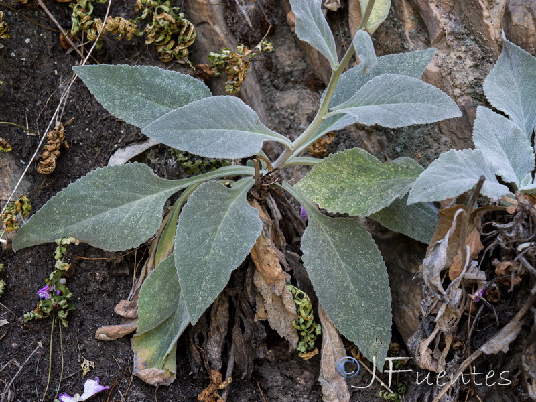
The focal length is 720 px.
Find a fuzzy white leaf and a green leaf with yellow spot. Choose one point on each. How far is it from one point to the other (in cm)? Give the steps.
Fuzzy white leaf: pixel (214, 128), depth ≈ 56.0 cm
Green leaf with yellow spot: pixel (358, 181), depth ≈ 57.3 cm
Offset in the image plane ≈ 12.0 cm
Depth offset = 57.3 − 56.0 = 1.3 cm
Straight-line distance = √(offset in the image plane² + depth offset²) = √(12.0² + 1.3²) = 12.1 cm
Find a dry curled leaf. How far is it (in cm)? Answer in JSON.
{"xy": [273, 291], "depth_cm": 58.7}
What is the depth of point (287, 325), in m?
0.588
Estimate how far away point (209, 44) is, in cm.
70.0
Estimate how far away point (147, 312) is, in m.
0.571
